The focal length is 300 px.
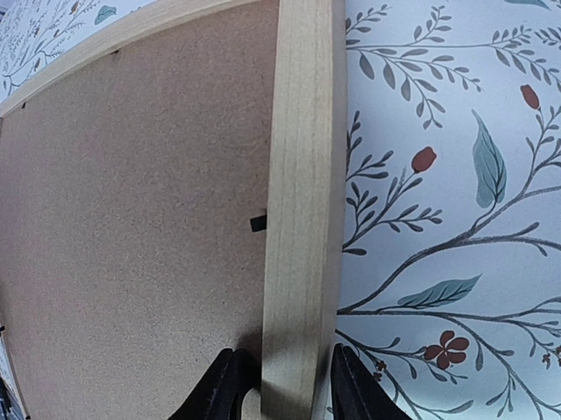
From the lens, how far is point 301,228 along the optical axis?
8.3cm

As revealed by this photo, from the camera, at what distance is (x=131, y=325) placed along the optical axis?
0.393 ft

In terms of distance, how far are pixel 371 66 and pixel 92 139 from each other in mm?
134

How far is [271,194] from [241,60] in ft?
0.174

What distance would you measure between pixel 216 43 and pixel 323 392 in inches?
5.40

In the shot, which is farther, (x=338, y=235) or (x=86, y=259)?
(x=86, y=259)

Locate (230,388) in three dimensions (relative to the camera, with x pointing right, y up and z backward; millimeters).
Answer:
(-16, -56, -81)

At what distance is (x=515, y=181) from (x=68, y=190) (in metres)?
0.206

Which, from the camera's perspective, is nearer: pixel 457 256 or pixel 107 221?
pixel 457 256

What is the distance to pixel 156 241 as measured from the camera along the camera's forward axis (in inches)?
4.44

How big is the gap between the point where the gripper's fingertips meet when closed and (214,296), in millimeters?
35

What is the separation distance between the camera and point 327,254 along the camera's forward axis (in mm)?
83

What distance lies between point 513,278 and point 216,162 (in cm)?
11.3

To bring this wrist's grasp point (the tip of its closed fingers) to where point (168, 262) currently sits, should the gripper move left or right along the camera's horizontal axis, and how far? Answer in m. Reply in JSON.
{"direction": "left", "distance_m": 0.046}

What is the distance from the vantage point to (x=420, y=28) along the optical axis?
0.298ft

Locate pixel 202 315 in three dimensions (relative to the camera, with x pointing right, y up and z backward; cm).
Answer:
(-3.1, -4.1, -10.6)

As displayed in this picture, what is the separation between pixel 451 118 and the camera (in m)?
0.088

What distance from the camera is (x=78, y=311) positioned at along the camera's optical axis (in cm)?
13.6

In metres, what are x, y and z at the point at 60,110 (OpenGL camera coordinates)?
(-0.137, 0.061, -0.143)

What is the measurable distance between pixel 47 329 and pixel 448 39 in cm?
28.0

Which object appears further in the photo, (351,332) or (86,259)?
(86,259)

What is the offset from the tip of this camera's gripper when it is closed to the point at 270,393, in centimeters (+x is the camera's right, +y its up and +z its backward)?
(-0.5, -1.1, 0.5)

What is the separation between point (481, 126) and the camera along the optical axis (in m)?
0.084

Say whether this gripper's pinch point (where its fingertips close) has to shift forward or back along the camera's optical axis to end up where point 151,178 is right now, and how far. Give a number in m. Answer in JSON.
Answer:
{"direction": "forward", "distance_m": 0.020}

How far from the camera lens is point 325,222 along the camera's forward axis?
81 mm
